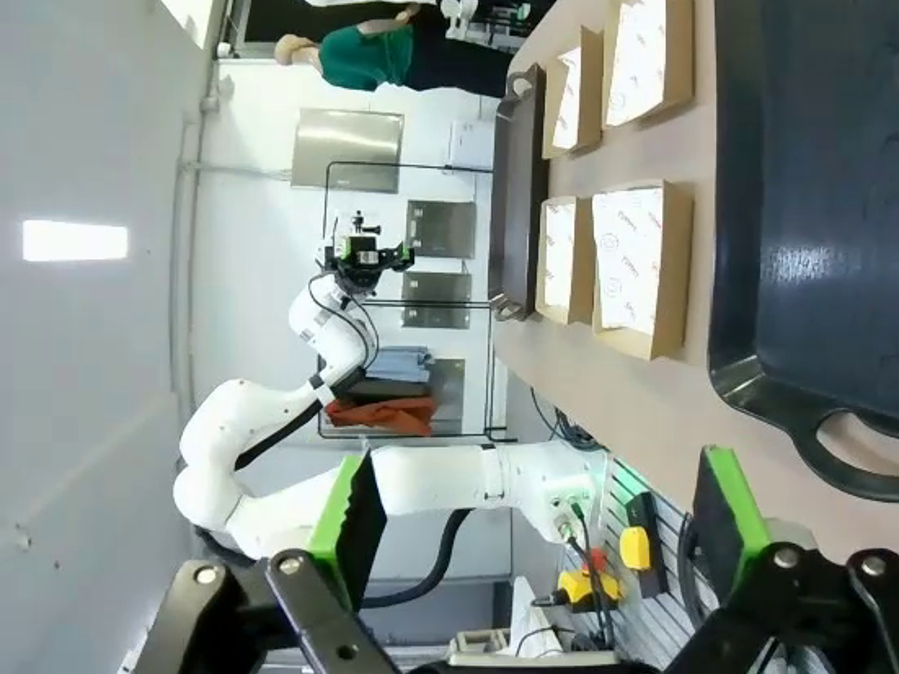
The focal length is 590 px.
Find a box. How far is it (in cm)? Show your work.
Position in the image: (643, 286)
Edges: (642, 183), (642, 358)
Apparent span = 358 - 183 = 175 px
True span ≈ 14.7 cm
Distance = focal length · true span / apparent span = 590 · 14.7 / 175 = 49.6 cm
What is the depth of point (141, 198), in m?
2.869
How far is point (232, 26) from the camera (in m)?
3.751
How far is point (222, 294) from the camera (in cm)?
385.2
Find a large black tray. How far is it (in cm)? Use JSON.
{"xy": [878, 20], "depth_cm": 24.6}
